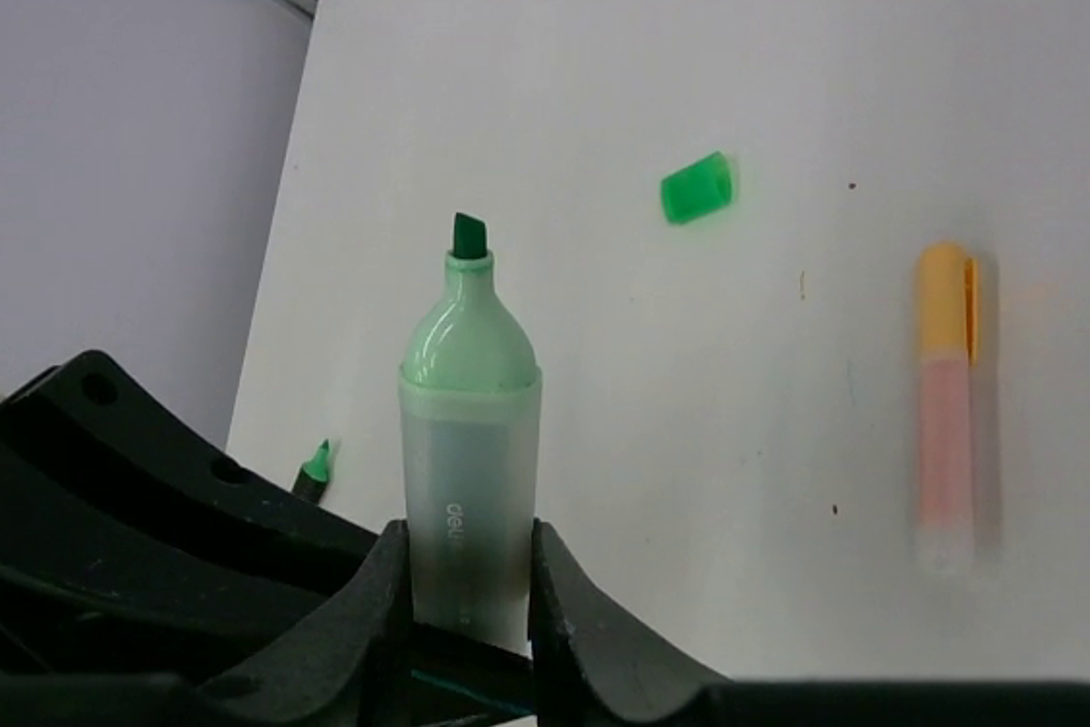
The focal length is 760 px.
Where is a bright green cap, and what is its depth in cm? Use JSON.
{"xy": [694, 190], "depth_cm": 35.9}
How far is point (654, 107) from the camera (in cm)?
40.2
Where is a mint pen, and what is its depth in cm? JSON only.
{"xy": [472, 379], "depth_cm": 12.0}
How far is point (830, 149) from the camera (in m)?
0.325
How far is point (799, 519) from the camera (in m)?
0.301
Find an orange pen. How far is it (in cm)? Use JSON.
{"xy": [944, 271], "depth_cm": 26.5}
